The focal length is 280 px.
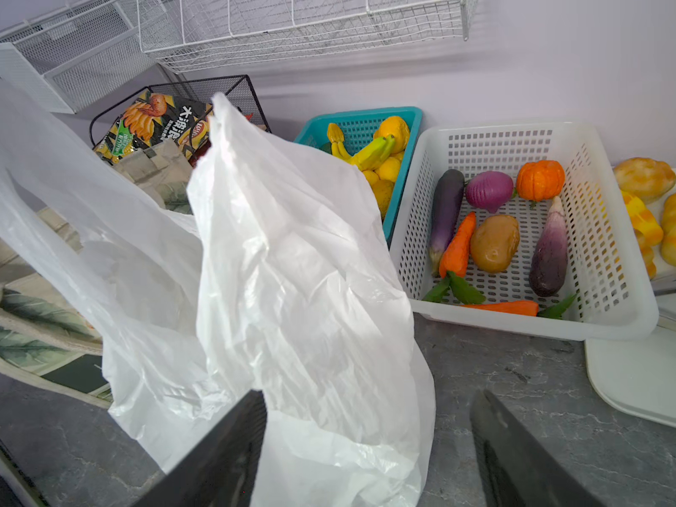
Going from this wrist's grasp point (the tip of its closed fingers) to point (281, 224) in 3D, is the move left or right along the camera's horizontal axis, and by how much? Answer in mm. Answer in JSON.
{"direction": "left", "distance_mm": 34}

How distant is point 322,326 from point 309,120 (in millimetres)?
595

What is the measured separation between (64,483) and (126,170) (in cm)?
42.2

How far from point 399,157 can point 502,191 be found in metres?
0.21

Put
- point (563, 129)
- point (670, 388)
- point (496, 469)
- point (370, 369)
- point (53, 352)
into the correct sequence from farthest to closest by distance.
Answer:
point (563, 129) → point (53, 352) → point (670, 388) → point (370, 369) → point (496, 469)

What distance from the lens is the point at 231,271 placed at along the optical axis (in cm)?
13.1

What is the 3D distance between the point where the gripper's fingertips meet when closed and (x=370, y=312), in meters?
0.06

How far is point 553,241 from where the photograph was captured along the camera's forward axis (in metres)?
0.37

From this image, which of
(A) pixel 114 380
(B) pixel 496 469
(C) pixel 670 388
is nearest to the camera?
(B) pixel 496 469

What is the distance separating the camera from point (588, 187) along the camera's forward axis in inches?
14.04

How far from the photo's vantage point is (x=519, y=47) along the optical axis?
1.316 ft

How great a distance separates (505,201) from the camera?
434mm

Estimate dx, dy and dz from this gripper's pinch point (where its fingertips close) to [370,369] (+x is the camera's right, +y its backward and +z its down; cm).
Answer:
(1.0, -6.6, 1.3)

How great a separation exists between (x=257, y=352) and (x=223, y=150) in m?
0.09

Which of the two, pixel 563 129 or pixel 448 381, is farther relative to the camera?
pixel 563 129

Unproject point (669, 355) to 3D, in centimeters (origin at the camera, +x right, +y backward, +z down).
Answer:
(37.4, -28.5, 10.8)

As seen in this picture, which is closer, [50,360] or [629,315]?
[629,315]

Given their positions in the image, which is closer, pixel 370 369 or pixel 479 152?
pixel 370 369

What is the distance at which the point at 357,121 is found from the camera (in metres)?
0.61

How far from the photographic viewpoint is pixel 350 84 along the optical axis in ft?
1.91

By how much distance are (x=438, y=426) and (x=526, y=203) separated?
0.36 meters

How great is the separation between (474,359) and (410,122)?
43.0 cm

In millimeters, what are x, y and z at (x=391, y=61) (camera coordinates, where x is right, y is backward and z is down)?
(102, -512, -337)

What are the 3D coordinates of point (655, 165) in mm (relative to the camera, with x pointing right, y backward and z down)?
(473, -371, -122)

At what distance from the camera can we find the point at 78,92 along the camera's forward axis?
0.53 meters

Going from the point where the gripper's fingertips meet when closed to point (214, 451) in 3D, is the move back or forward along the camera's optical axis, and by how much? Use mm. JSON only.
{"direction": "back", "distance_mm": 24}

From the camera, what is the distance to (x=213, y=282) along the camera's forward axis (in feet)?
0.43
